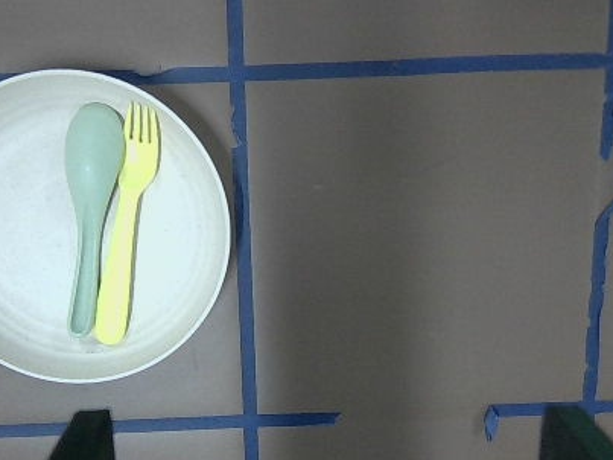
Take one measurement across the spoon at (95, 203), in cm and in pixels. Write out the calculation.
True size: about 14.1 cm
Opposite edges: (95, 102), (95, 319)
Size in pixels = 319 - 102 = 217 px
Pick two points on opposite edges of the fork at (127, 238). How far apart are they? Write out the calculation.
True size: about 15.6 cm
Opposite edges: (111, 345), (147, 107)
Size in pixels = sqrt((147 - 111)^2 + (345 - 107)^2) = 241 px
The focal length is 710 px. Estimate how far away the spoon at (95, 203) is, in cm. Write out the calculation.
Distance from the camera = focal length * true size / size in pixels = 710 * 14.1 / 217 = 46.1 cm
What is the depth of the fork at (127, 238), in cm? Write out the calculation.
Distance from the camera = focal length * true size / size in pixels = 710 * 15.6 / 241 = 46.0 cm
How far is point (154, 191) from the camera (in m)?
0.463
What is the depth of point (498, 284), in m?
0.482
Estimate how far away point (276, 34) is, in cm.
44.4
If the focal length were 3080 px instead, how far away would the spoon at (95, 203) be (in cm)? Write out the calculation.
Distance from the camera = focal length * true size / size in pixels = 3080 * 14.1 / 217 = 200.1 cm
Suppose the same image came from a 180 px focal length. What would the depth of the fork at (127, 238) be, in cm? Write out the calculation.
Distance from the camera = focal length * true size / size in pixels = 180 * 15.6 / 241 = 11.7 cm
